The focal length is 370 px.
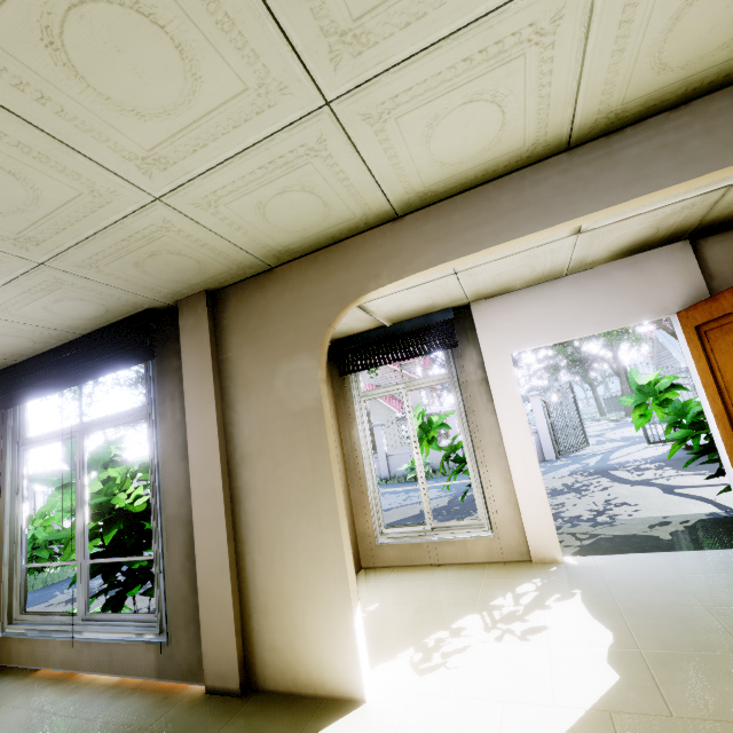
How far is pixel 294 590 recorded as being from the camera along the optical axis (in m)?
2.34

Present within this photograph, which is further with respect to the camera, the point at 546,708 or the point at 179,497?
the point at 179,497

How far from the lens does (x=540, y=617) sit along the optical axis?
8.64 feet

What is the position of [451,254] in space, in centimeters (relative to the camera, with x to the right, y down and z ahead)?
(51, -67, 221)

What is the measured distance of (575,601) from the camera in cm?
277

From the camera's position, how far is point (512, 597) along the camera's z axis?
301cm

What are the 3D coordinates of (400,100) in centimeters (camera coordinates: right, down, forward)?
(14, -113, 156)

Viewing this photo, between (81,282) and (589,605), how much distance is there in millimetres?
4264

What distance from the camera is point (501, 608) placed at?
2.86 metres

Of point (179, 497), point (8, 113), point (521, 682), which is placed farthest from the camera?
point (179, 497)

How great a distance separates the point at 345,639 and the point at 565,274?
12.3ft

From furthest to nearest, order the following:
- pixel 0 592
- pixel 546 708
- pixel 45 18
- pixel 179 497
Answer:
pixel 0 592
pixel 179 497
pixel 546 708
pixel 45 18

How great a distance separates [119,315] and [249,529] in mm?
2075

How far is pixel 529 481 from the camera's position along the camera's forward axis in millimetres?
3729

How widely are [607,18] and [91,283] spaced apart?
3.12m

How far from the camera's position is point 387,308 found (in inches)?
154

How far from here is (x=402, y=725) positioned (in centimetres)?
187

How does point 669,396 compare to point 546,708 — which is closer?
point 546,708

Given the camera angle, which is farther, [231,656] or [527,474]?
[527,474]

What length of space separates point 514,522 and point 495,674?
1822mm

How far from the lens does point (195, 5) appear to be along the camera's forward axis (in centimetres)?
112

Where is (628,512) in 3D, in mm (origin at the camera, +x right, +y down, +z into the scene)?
(4178, 2331, 5852)

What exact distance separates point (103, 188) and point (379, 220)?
149 centimetres
